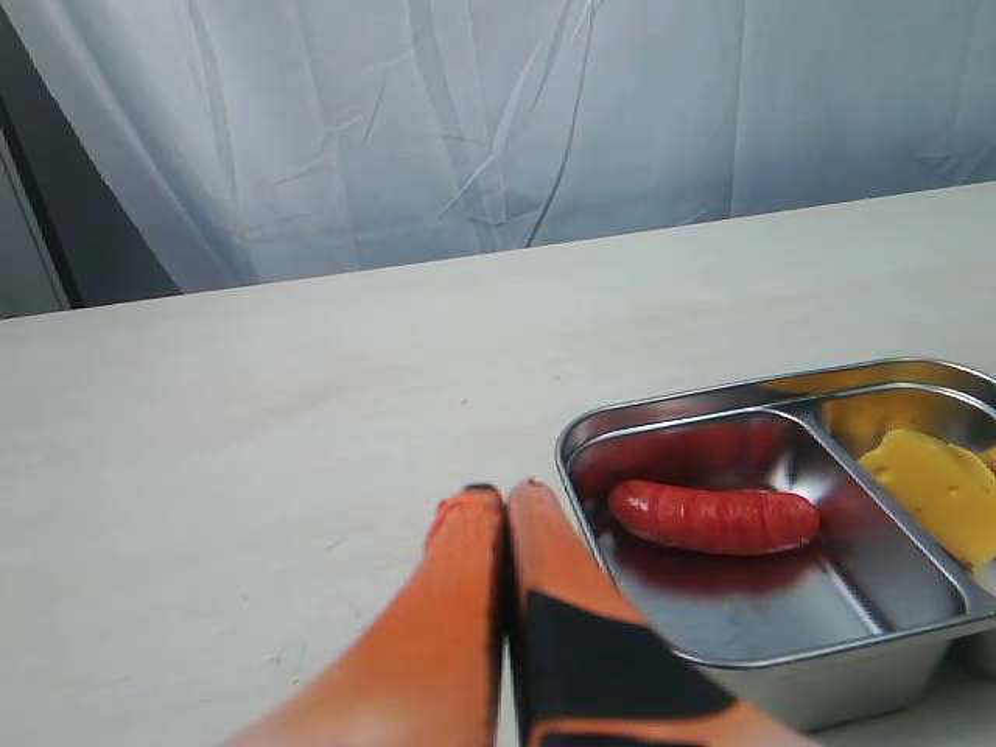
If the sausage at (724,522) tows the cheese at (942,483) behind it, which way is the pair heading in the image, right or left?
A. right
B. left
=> B
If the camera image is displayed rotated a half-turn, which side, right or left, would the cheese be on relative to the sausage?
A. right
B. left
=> B
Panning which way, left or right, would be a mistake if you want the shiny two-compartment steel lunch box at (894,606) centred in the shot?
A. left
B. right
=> A
